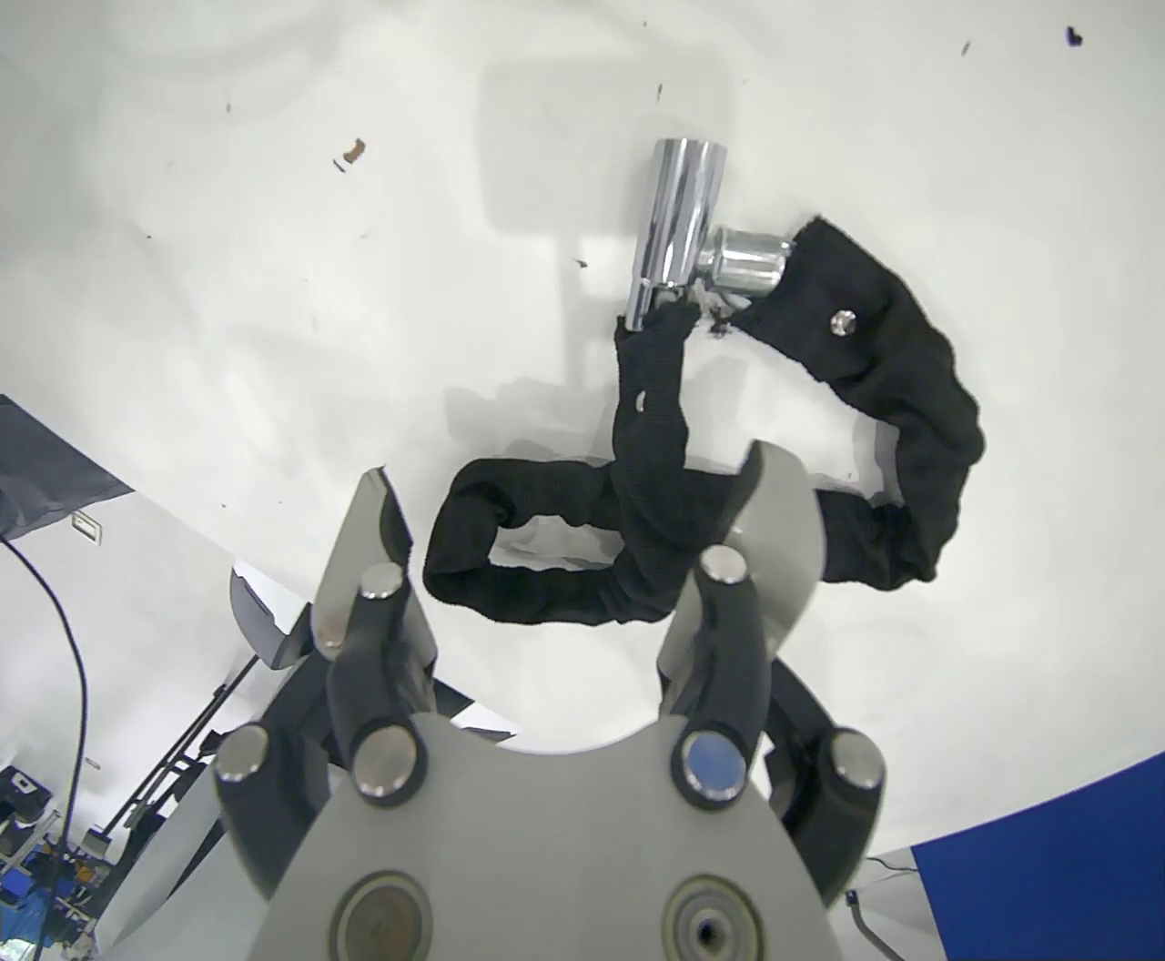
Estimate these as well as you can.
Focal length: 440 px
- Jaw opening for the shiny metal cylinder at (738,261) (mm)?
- I'd put it at 16 mm.
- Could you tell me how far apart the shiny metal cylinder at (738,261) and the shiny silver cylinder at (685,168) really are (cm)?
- ~2.7 cm
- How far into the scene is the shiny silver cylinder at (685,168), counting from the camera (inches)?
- The camera is 4.2 in from the shiny silver cylinder at (685,168).
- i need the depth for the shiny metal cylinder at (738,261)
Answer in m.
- Roughly 0.116 m from the viewpoint.
